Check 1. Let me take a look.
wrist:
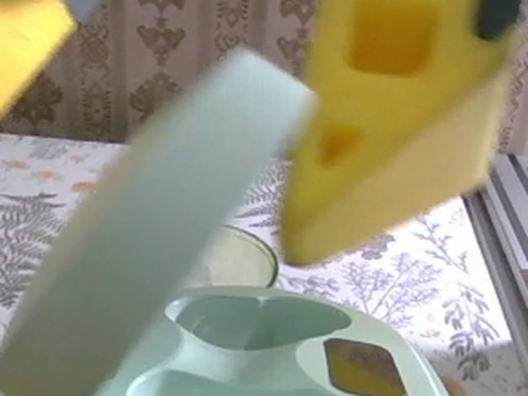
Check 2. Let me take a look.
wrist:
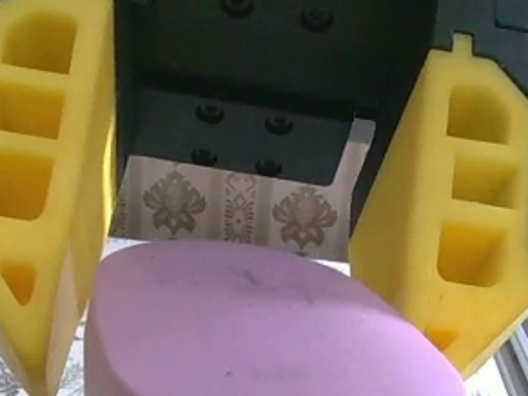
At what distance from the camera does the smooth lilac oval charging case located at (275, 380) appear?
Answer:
68 mm.
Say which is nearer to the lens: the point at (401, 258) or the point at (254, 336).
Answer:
The point at (254, 336).
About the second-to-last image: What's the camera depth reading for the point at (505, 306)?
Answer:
520 mm.
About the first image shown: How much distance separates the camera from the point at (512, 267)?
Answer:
564 mm.
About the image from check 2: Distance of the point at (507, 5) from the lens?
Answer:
126 mm.
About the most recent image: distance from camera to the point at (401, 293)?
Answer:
108 mm.
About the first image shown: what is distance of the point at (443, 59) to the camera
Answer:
87 mm.
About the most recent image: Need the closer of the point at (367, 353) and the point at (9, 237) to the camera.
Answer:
The point at (367, 353).
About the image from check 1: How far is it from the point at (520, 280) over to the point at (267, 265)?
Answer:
253 mm.
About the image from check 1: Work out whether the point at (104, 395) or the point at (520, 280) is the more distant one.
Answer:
The point at (520, 280).
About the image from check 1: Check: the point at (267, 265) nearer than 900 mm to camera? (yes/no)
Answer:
Yes.
